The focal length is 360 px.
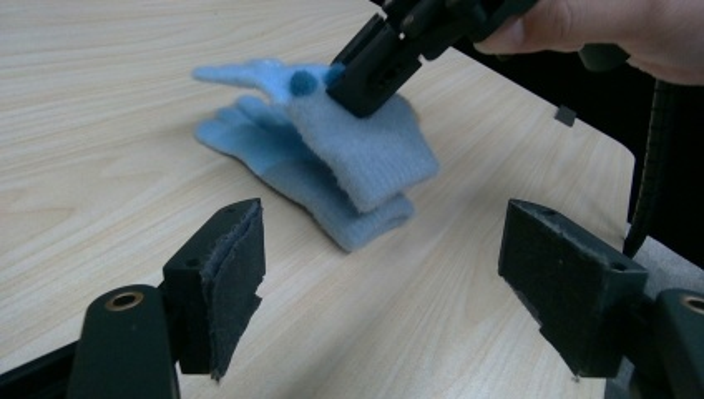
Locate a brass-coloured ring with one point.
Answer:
(123, 300)

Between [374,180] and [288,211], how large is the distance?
0.185ft

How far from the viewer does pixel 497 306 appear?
19.0cm

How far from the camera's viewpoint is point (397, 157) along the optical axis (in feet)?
0.563

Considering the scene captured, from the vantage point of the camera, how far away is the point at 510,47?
0.475 ft

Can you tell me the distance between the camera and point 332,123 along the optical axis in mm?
163

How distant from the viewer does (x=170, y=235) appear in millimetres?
165

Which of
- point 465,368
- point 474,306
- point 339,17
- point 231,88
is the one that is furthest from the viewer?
point 339,17

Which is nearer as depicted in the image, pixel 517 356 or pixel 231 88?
pixel 517 356

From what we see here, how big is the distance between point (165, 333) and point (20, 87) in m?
0.231

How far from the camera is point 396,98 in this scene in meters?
0.186

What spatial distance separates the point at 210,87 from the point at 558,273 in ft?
0.810

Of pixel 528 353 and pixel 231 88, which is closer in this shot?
pixel 528 353

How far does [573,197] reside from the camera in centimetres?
29.1

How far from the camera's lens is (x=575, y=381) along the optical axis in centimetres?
17.0

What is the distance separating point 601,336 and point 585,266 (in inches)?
0.53

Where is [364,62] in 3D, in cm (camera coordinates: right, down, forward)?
(0.5, -5.9, 15.4)

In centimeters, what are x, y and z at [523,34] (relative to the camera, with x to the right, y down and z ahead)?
(6.8, -6.6, 14.2)
